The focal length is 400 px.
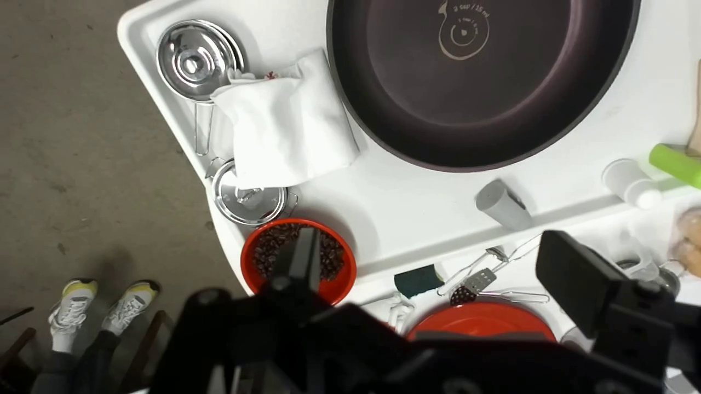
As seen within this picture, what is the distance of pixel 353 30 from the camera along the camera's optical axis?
0.458 metres

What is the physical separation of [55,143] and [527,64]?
155.3 centimetres

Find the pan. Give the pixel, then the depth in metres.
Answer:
(465, 82), 0.487 metres

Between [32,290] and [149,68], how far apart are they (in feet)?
5.703

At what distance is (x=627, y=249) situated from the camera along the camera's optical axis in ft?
1.894

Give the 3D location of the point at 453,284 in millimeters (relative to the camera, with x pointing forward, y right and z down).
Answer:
(632, 165, 139)

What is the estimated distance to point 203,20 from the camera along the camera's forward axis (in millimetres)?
480

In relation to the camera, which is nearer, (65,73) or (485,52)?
(485,52)

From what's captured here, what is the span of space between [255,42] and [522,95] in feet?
1.090

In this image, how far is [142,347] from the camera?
1.554m

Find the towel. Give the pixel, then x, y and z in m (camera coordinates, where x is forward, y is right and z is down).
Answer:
[290,126], at (0.487, -0.071, -0.086)

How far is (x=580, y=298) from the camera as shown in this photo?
12.9 centimetres

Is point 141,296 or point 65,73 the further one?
point 141,296

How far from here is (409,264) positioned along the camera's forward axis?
602mm

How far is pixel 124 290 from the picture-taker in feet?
5.562

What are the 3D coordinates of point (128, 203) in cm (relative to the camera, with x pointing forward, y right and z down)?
(150.6, -82.6, 2.5)

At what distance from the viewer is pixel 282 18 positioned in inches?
18.84

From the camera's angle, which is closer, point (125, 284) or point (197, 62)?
point (197, 62)

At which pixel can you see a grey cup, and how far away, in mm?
(504,204), 513 mm

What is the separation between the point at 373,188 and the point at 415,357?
495mm
